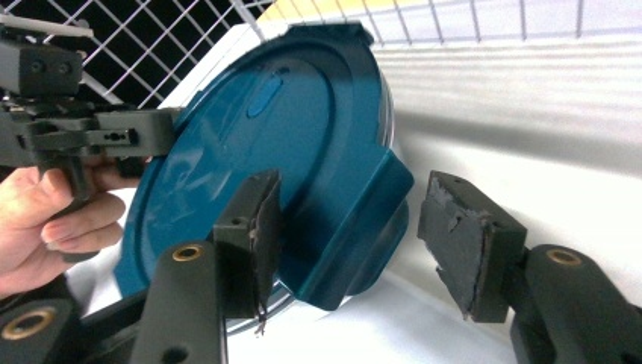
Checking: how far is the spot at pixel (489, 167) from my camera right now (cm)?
15.4 cm, roughly.
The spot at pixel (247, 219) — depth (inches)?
The depth is 2.9 in.
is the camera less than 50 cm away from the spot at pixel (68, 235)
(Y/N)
Y
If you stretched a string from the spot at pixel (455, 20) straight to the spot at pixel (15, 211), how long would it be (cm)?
That's roughly 31.3 cm.
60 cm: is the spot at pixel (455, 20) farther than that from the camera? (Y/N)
N
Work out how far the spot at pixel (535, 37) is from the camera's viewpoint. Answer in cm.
Depth: 18.5 cm.
